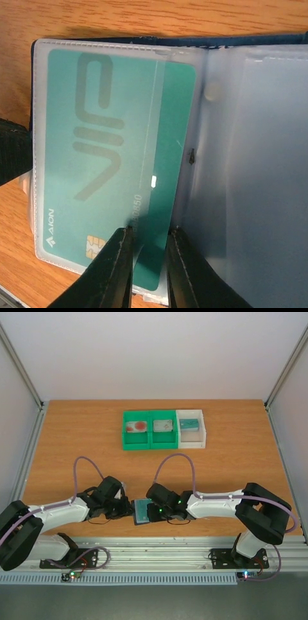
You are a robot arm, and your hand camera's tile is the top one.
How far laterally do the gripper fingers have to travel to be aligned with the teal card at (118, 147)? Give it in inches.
0.4 in left
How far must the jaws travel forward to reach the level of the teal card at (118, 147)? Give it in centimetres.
About 0.9 cm
